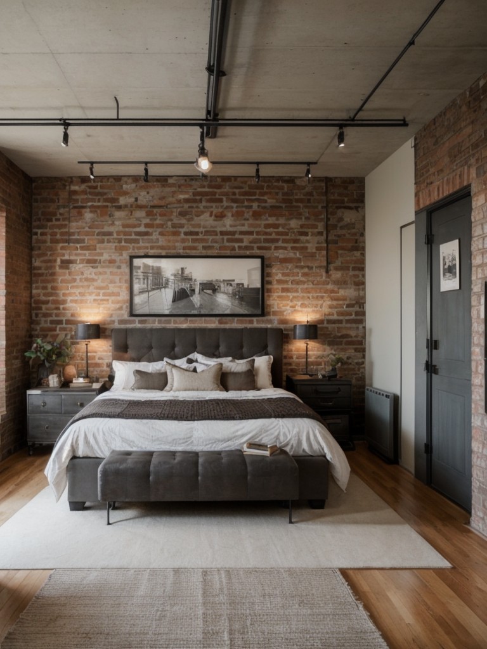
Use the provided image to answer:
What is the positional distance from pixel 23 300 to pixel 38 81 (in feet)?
9.70

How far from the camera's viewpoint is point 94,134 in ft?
15.7

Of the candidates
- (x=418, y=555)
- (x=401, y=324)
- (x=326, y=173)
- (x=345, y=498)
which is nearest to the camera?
(x=418, y=555)

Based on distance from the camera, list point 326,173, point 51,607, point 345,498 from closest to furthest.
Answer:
point 51,607 → point 345,498 → point 326,173

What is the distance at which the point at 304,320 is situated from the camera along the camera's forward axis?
20.5ft

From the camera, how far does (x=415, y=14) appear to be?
9.39 feet

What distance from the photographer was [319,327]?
20.6 ft

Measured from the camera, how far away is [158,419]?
3.95 metres

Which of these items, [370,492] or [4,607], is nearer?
[4,607]

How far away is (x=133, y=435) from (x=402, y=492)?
2.47 meters

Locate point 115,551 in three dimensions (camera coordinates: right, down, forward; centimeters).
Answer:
(-86, 151, 310)

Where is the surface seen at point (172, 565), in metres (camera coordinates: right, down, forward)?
(-0.45, 1.50, 2.91)

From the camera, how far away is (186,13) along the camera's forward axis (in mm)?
2873

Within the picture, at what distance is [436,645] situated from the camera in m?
2.19

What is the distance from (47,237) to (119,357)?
6.14ft

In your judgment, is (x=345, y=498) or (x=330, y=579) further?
(x=345, y=498)

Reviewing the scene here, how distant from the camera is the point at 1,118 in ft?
14.4

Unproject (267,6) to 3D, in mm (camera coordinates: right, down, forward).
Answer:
(143, -1909, 2789)

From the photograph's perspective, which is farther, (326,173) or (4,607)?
(326,173)

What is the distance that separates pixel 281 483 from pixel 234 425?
641 mm

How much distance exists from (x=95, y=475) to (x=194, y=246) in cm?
339

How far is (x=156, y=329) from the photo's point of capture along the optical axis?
605 centimetres

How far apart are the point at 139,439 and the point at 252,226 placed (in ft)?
11.3
